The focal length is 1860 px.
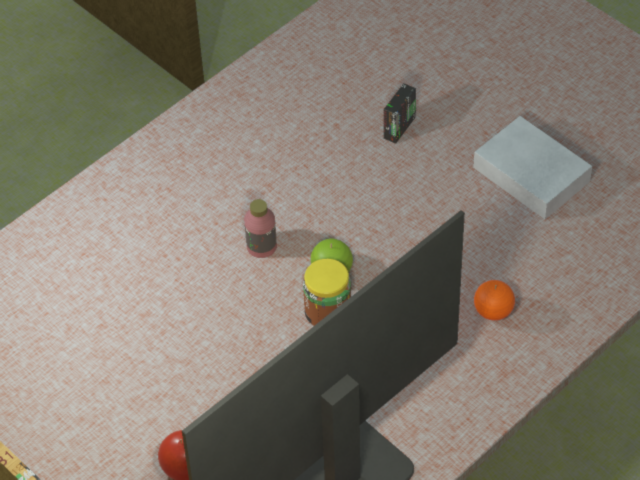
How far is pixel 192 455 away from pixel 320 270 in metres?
0.624

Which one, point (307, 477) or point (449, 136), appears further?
point (449, 136)

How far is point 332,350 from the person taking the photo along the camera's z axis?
2717mm

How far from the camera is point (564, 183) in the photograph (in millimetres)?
3319

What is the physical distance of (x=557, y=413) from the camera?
13.069ft

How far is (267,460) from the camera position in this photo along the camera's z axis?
2775 mm

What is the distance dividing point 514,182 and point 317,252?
389 millimetres

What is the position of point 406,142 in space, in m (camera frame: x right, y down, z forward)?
(0.160, -0.180, 3.448)

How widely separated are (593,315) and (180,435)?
0.747m

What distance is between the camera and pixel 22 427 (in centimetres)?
308.4

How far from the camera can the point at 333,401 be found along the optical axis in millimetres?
2767

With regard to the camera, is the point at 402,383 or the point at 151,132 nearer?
the point at 402,383

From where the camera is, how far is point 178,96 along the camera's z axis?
4.580 m

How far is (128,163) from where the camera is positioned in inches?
135.20

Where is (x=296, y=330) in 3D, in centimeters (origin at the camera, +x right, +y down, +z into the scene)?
(-4.0, 15.5, 319.1)

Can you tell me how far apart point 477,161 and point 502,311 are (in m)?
0.350

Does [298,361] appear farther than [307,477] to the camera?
No
